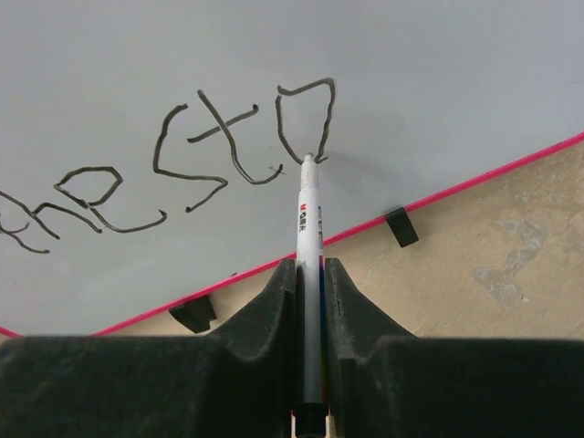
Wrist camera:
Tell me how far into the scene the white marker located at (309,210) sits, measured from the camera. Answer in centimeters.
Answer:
16.2 centimeters
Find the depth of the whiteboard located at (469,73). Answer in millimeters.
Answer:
170 millimeters
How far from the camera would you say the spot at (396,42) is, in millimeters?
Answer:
157 millimeters
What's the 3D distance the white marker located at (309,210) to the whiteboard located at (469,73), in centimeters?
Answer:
9.3 centimeters
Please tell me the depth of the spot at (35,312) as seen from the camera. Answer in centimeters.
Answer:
27.6 centimeters
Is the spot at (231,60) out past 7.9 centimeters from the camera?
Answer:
yes
